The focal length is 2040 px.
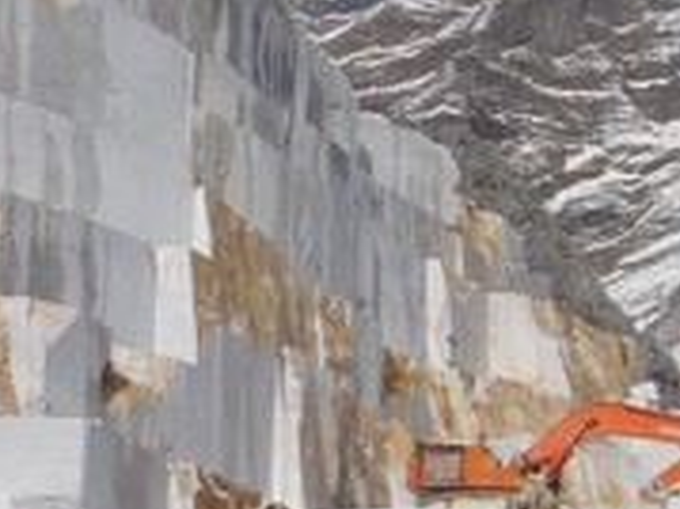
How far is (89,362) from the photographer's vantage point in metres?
30.7

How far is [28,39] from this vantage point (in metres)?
34.9

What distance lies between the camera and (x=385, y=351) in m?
42.0

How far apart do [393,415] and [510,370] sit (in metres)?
7.46

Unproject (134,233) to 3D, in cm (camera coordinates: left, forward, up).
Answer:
(349, 3479, 35)

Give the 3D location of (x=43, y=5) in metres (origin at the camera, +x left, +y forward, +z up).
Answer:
(5.11, 35.51, 4.28)

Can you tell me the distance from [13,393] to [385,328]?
1511cm

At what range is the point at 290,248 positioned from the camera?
3992 centimetres

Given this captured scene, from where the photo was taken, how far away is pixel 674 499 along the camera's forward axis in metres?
39.8

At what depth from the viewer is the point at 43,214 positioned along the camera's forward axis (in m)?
32.2

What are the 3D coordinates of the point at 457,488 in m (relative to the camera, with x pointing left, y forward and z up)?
(-1.30, 22.32, -2.58)

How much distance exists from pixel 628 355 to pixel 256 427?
19.0 metres

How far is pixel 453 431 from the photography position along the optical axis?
42.4m

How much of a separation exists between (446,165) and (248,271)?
14401mm

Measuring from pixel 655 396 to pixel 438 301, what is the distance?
6549mm

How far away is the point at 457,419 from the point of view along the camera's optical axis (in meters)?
42.8

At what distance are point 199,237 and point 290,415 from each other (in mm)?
3564

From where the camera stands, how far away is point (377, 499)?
37.1 metres
